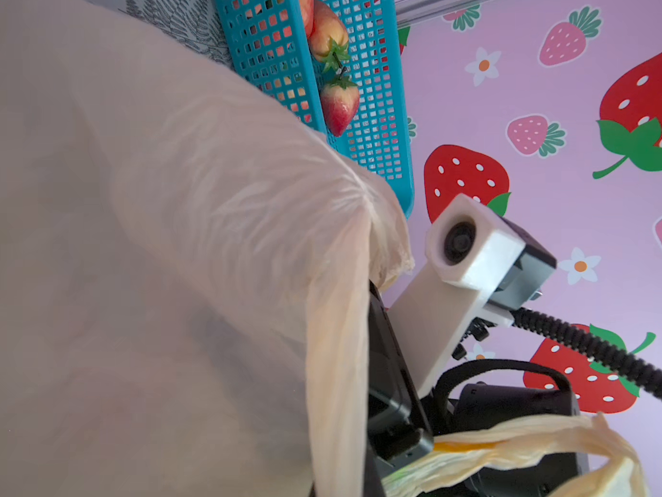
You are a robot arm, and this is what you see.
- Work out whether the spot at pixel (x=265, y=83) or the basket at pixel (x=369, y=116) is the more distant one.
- The basket at pixel (x=369, y=116)
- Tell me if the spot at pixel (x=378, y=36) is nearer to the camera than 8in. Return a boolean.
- False
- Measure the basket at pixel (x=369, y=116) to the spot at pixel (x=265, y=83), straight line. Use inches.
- 9.1in
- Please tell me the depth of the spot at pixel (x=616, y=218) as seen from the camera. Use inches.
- 21.0in
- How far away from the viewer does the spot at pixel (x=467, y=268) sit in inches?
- 5.1in
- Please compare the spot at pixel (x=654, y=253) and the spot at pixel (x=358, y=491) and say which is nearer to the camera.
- The spot at pixel (x=358, y=491)
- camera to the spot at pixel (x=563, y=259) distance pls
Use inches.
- 22.8in
